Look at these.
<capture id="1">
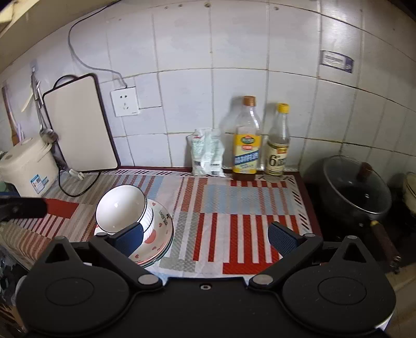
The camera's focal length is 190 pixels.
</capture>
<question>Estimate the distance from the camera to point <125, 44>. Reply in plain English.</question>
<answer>The camera sees point <125, 44> at a depth of 400 mm.</answer>
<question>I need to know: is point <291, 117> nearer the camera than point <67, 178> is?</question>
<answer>Yes.</answer>
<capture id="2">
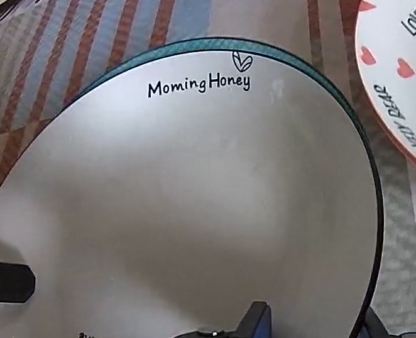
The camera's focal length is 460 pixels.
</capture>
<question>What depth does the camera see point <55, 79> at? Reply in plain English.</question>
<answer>Along the camera's viewing axis, point <55, 79> is 328 mm out.</answer>
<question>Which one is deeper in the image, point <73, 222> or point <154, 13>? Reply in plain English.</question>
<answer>Seen from the camera, of point <154, 13> and point <73, 222> the further one is point <154, 13>.</answer>
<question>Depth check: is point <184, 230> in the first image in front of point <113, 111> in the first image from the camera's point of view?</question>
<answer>Yes.</answer>
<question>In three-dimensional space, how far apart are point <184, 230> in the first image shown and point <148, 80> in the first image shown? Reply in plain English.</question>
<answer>Point <184, 230> in the first image shown and point <148, 80> in the first image shown are 416 mm apart.</answer>
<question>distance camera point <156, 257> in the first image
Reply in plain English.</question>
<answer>The camera depth at point <156, 257> in the first image is 354 mm.</answer>
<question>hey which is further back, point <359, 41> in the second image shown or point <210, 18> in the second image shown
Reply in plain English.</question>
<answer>For point <359, 41> in the second image shown versus point <210, 18> in the second image shown, the deeper object is point <210, 18> in the second image shown.</answer>
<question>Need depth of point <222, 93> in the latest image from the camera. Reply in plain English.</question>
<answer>The camera sees point <222, 93> in the latest image at a depth of 171 mm.</answer>
